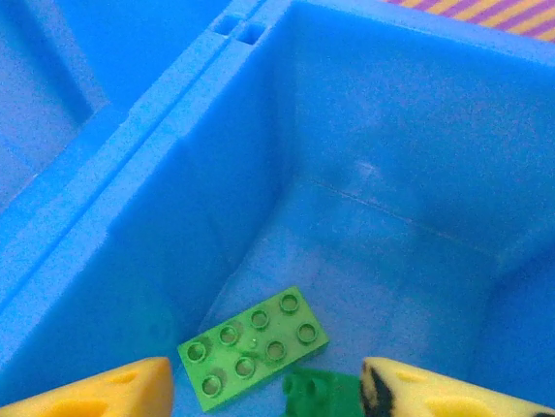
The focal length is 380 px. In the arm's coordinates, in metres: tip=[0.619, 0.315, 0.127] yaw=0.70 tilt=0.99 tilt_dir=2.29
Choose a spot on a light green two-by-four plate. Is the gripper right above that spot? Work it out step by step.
Light green two-by-four plate: pixel (253, 346)
Spot straight below the gripper: (271, 415)
Gap right in the picture: about -0.008 m
Gap up in the picture: about 0.026 m
Picture right, in the arm's axes = (cos(yaw), sin(yaw)) = (cos(0.70), sin(0.70)) = (0.765, 0.644)
Picture up, in the arm's axes = (-sin(yaw), cos(yaw)) = (-0.644, 0.765)
Move = gap right * picture right + gap up * picture up = -0.008 * (0.765, 0.644) + 0.026 * (-0.644, 0.765) = (-0.023, 0.015) m
Goal = tip + move = (0.619, 0.315) + (-0.023, 0.015) = (0.596, 0.330) m
Length of the move = sqrt((-0.023)^2 + 0.015^2) = 0.027 m
Lined up (within 0.02 m)? 0.027 >= 0.02, so no
